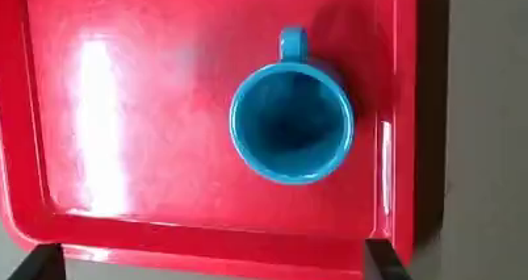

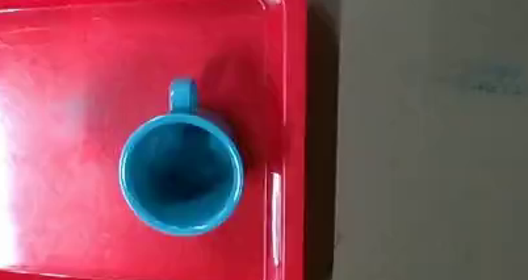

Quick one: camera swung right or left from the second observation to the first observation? left
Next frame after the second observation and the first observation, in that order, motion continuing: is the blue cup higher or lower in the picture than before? higher
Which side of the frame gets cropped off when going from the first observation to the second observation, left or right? left
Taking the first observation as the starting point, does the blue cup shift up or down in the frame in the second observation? down
